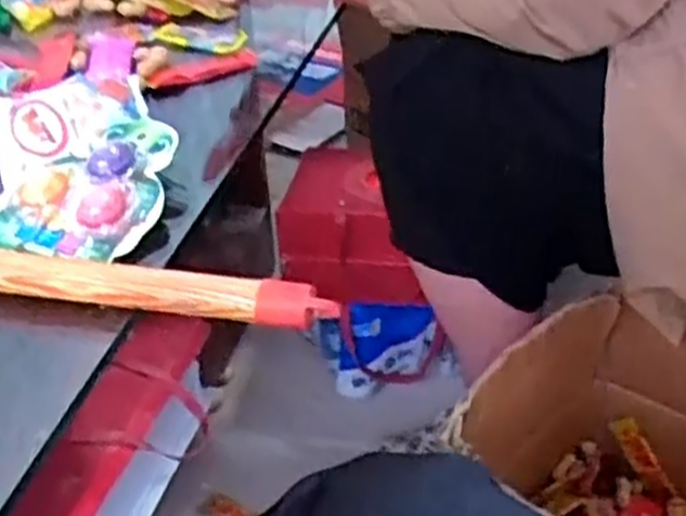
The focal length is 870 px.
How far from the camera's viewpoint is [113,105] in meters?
0.667

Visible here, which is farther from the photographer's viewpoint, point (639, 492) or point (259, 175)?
point (259, 175)

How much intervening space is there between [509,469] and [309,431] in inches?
11.46

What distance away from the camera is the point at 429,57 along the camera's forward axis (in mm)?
735

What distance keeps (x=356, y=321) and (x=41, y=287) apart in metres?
0.567

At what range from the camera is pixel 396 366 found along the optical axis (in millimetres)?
1096

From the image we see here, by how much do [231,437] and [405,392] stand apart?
0.230 m

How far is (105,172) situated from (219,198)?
26.65 inches

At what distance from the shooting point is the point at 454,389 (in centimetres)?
112.1

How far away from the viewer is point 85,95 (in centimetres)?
67.1

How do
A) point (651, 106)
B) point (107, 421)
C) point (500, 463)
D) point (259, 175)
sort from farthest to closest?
point (259, 175)
point (500, 463)
point (107, 421)
point (651, 106)

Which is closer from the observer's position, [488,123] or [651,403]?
[488,123]

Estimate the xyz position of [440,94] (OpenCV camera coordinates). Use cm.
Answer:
(8.5, -14.2, 75.4)

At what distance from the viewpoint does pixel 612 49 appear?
697 millimetres

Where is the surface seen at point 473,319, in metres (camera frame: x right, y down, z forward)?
(0.126, 0.059, 0.834)

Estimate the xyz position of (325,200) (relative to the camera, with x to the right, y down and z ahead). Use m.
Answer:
(-0.020, -0.066, 0.994)

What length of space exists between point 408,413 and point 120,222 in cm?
60.4

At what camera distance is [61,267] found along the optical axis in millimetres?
520

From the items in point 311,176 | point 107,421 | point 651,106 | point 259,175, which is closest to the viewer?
point 651,106

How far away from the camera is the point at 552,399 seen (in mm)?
880

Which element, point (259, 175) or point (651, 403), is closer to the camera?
point (651, 403)

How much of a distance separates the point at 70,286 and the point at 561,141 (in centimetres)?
46.0

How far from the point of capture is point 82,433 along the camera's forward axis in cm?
77.4
